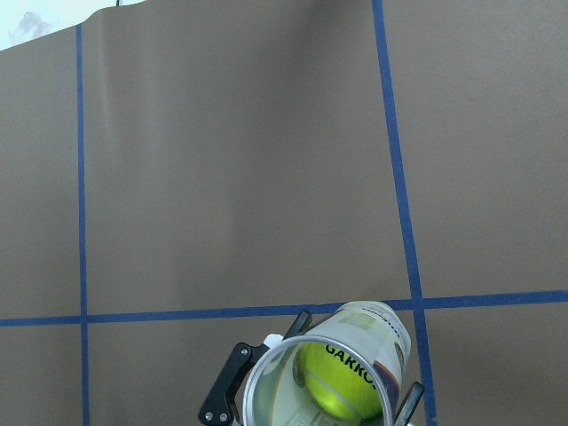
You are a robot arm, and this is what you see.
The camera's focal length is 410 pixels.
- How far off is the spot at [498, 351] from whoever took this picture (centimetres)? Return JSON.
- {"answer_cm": 36.1}
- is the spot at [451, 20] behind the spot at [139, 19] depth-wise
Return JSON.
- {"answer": false}
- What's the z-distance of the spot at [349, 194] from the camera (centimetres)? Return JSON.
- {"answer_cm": 41.8}
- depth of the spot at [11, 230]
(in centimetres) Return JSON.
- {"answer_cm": 56.8}
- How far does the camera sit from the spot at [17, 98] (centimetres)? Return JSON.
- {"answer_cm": 58.8}
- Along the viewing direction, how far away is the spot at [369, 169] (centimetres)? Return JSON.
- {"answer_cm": 41.4}
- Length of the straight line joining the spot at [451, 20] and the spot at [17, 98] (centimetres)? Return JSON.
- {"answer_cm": 58.0}
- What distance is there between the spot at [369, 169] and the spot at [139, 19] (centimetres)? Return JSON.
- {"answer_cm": 36.0}
